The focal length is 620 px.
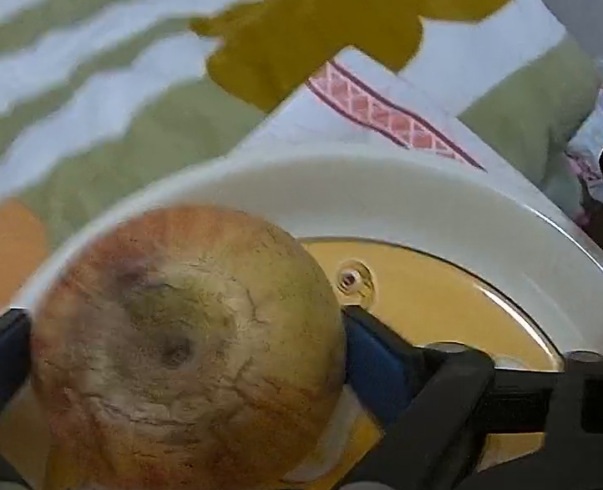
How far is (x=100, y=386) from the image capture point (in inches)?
4.55

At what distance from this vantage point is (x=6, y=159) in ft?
1.421

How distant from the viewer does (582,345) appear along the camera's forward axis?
0.595 ft

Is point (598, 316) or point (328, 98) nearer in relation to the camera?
point (598, 316)

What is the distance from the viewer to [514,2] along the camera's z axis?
1.350 ft

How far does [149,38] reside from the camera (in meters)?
0.486

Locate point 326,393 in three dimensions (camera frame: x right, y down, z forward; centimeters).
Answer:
(0.6, 3.1, 12.7)

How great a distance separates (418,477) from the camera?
2.84 inches

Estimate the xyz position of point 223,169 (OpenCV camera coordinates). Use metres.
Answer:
(-0.024, -0.023, 0.188)

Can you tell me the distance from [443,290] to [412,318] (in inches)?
0.55

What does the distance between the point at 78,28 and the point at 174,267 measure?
0.490 m

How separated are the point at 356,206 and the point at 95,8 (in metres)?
0.455

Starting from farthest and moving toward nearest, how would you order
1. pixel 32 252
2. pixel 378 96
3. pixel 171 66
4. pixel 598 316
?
pixel 171 66 → pixel 32 252 → pixel 378 96 → pixel 598 316

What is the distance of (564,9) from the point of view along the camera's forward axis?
629 millimetres

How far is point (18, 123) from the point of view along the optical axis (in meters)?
0.462

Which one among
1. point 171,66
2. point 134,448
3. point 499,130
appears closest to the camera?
point 134,448

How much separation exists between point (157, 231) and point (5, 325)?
3.8cm

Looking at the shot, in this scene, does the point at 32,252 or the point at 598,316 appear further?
the point at 32,252

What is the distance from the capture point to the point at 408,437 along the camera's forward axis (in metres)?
0.082

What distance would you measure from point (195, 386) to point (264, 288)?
2.4 centimetres

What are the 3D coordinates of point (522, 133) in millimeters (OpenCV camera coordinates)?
(150, -70, 397)

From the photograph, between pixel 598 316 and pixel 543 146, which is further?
pixel 543 146
